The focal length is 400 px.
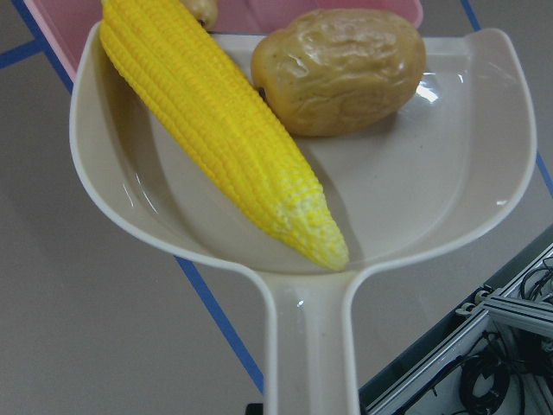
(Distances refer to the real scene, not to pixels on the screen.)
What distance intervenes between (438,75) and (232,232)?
144 millimetres

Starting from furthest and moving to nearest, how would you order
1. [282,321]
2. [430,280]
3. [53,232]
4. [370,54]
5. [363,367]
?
[430,280], [363,367], [53,232], [370,54], [282,321]

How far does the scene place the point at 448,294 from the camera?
0.430m

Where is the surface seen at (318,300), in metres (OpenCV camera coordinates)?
(0.014, 0.030, 0.134)

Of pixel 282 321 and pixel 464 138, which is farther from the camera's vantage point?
pixel 464 138

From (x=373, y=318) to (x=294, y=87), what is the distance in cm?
28.7

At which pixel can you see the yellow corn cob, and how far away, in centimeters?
(215, 129), 17.2 centimeters

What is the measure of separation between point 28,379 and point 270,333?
0.270 metres

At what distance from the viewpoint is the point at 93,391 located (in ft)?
1.035

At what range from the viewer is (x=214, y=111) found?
0.174m

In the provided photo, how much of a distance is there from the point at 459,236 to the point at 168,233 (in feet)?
0.410

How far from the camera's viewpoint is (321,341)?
12.9 centimetres

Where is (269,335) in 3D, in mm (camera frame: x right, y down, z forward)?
(-2, 39, 126)

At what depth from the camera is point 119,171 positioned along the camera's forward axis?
0.185m

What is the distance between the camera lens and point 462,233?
0.549 ft

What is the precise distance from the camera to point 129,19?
187 millimetres

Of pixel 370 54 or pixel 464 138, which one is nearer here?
pixel 370 54

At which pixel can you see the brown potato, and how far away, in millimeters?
(342, 70), 177 millimeters

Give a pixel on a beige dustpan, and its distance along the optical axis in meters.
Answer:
(432, 216), 0.201 meters

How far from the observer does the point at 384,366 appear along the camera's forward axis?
40.0 cm
